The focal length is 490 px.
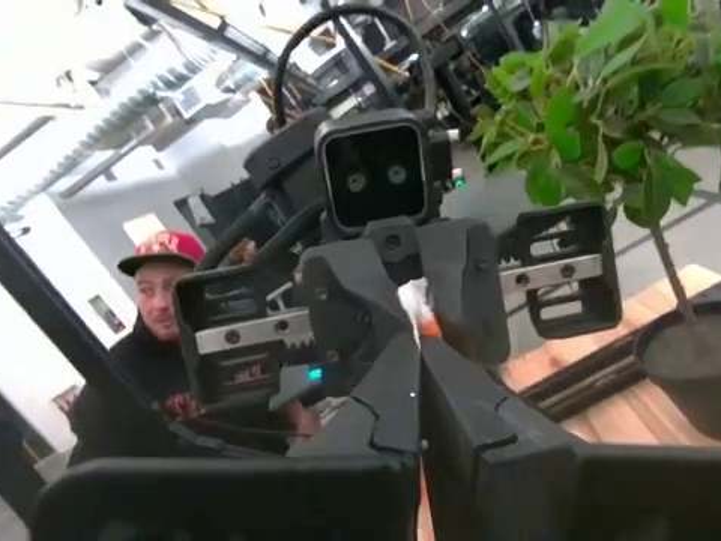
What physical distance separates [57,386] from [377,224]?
4.56 metres

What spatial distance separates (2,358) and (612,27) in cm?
461.4

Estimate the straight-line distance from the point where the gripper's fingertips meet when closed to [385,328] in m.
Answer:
0.05

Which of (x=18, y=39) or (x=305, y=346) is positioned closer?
(x=305, y=346)

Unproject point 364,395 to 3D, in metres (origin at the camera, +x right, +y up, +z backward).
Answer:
(0.001, -0.019, -0.074)

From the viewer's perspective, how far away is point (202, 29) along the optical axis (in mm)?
3179

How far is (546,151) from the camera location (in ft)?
1.27

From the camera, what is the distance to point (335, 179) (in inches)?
8.68

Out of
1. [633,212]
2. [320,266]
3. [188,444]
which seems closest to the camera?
[320,266]

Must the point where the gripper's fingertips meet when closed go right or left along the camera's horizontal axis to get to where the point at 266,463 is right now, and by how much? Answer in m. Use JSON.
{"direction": "left", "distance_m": 0.019}

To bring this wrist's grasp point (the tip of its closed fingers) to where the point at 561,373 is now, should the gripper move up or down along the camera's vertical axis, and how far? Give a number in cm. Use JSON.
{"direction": "down", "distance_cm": 12.5}

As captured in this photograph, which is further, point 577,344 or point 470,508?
point 577,344

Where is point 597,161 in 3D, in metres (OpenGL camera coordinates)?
(0.177, 0.081, -0.358)

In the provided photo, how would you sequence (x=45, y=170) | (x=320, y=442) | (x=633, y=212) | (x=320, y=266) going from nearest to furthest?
(x=320, y=442), (x=320, y=266), (x=633, y=212), (x=45, y=170)

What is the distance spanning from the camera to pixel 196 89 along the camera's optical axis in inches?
169.04

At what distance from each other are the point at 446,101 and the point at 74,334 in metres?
1.04

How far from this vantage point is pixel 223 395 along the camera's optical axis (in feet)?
0.67

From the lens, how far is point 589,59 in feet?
1.15

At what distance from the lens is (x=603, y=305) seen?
0.21 metres

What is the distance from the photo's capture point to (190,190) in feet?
14.56

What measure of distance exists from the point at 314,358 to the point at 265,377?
0.076ft

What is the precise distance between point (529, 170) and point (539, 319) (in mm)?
232

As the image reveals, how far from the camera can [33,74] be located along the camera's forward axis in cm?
337.7

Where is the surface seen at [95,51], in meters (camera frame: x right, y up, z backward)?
(-1.964, 1.622, -3.619)

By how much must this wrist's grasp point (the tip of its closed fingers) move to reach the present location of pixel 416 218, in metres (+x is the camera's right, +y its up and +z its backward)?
(0.013, 0.043, -0.113)

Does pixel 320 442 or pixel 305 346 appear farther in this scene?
pixel 305 346

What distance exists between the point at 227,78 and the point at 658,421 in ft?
14.93
